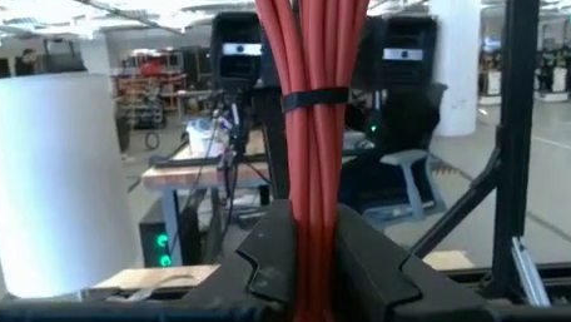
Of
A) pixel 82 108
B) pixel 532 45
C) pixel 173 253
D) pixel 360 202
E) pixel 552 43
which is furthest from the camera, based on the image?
pixel 552 43

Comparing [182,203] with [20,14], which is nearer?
[182,203]

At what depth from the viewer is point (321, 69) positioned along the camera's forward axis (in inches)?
3.36

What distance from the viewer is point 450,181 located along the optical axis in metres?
3.732

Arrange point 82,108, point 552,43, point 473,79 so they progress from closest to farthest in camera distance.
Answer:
point 82,108 → point 473,79 → point 552,43

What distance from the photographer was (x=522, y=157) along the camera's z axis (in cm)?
63.8

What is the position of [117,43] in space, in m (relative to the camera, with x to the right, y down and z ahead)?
(-2.279, -1.590, 5.389)

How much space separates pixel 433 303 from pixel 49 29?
6.315m

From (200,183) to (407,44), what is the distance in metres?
1.504

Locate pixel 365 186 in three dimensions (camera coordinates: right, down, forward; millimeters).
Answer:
(415, 132, 2148)

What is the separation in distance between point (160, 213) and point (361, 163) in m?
1.086

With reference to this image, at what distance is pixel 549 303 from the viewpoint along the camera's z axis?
0.645 m

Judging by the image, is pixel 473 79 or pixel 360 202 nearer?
pixel 360 202

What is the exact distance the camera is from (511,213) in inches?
26.00

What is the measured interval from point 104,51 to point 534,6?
18.668 feet

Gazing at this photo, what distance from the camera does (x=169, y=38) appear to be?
5432 mm

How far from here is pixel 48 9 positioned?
5.126 meters

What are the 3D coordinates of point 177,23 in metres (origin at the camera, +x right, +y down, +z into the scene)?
(-1.447, -1.834, 5.342)

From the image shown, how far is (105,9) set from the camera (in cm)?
513.6

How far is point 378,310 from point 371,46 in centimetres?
29.4

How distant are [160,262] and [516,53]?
1.889 metres

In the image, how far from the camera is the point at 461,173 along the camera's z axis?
3.839m
